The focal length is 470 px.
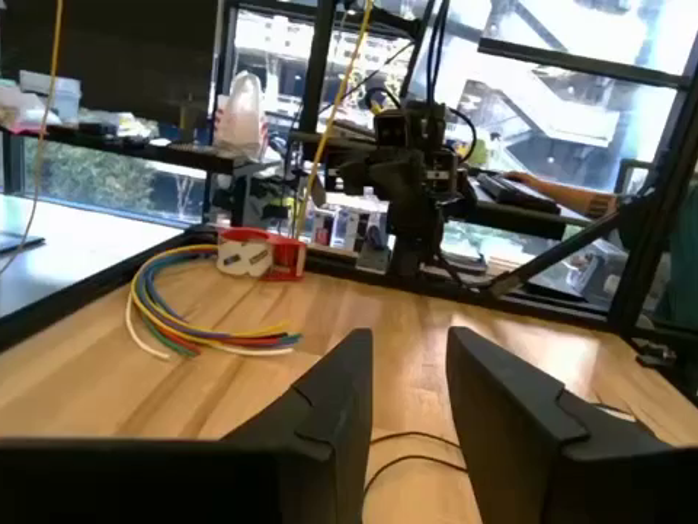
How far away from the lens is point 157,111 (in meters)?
3.279

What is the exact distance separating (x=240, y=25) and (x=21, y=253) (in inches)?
81.63

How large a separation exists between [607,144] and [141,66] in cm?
325.8

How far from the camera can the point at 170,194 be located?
364.5cm

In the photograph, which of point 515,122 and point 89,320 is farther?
point 515,122

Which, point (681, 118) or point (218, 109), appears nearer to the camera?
point (681, 118)

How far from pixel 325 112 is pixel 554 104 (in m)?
2.563

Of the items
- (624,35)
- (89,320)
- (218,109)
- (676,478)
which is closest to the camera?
(676,478)

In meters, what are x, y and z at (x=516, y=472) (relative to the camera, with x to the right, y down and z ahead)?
(0.024, 0.029, 0.065)

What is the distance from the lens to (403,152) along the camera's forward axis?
60.2 cm

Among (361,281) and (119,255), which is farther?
(119,255)

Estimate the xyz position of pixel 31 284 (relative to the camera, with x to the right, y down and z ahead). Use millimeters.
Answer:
(-1692, 120, 2511)

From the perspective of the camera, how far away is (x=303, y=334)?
56.5cm

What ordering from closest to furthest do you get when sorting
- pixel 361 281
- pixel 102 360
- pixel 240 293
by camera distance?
pixel 102 360 < pixel 240 293 < pixel 361 281

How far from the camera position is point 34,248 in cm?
301.6

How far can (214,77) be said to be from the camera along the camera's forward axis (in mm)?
3215

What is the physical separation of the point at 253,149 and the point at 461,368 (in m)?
2.354

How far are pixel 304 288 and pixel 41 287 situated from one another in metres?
2.375

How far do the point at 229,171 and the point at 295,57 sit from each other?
65.19 inches

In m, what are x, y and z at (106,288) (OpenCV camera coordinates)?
(-0.296, 0.033, 0.577)

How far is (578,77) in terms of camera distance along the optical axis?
3153mm

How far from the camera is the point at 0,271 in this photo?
2599 millimetres

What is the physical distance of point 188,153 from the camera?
2044mm
